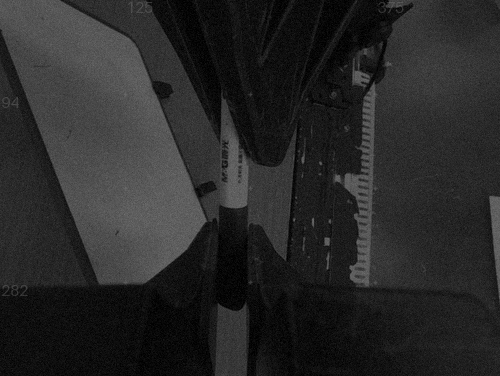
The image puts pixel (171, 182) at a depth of 37.1 cm.
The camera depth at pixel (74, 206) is 22.8 cm.
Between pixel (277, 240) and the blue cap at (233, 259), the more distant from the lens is pixel (277, 240).
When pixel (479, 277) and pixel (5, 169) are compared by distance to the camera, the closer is pixel (5, 169).
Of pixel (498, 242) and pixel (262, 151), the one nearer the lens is pixel (262, 151).
